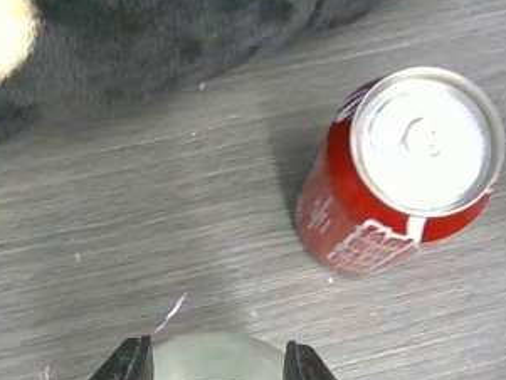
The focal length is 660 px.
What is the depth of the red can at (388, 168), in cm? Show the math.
Real size: about 6.0 cm
Opposite edges: (327, 141), (482, 210)
Size in pixels = sqrt((482 - 327)^2 + (210 - 141)^2) = 170 px
Depth = focal length * real size / size in pixels = 660 * 6.0 / 170 = 23.3 cm
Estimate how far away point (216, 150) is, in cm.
34.5
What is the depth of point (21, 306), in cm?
33.3
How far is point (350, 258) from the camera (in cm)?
29.3
